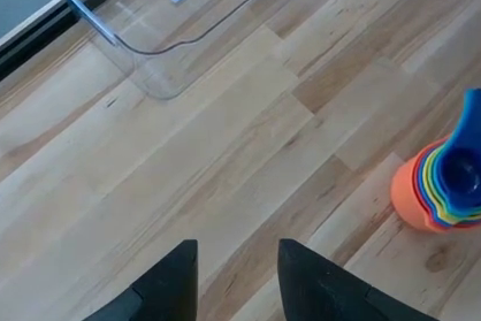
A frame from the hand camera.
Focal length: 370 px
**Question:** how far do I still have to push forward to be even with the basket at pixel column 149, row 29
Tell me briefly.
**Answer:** Still 382mm.

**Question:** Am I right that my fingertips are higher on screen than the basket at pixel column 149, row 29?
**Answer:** No.

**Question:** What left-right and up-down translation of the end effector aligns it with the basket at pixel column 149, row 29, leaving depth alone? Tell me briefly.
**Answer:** Roughly 82mm to the left and 87mm up.

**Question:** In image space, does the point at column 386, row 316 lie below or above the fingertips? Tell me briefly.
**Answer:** In the frame, the point at column 386, row 316 is below the fingertips.

